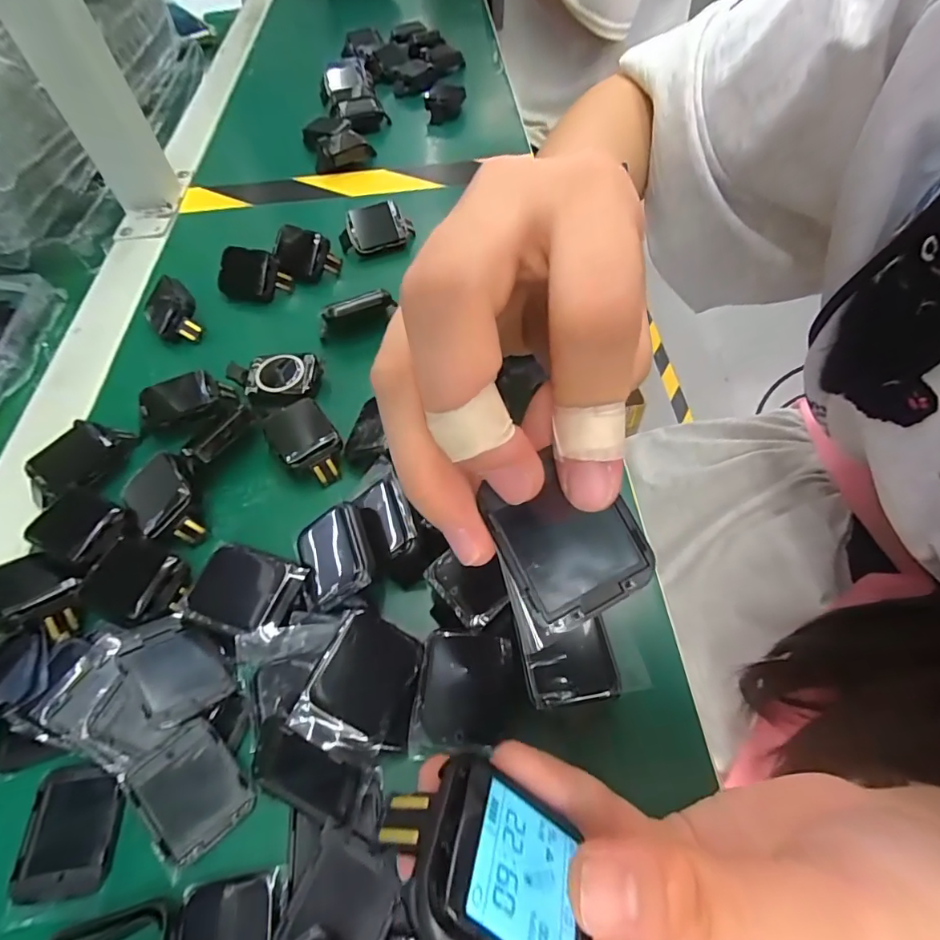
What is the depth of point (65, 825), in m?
0.17
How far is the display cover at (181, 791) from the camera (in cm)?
17.6
